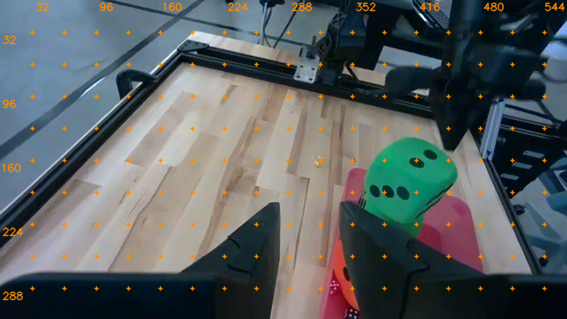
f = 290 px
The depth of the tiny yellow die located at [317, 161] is 0.537m.
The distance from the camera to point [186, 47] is 0.723m.
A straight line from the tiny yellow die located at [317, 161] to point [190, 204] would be 0.237m long.
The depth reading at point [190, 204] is 0.436m.
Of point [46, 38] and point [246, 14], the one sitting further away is point [246, 14].
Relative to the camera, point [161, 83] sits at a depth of 0.633m.
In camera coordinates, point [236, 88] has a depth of 0.667m.
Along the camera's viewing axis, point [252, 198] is 0.459m out.
